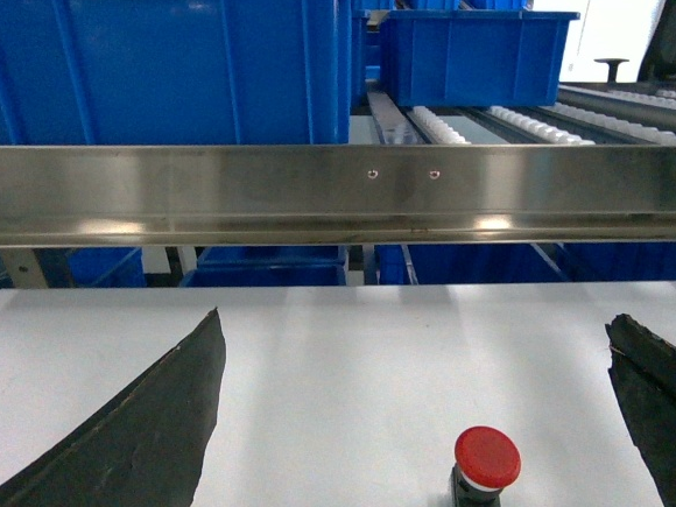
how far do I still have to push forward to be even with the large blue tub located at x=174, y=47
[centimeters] Looks like 34.2 centimeters.
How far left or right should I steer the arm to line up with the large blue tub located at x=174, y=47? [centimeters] That's 17.0 centimeters left.
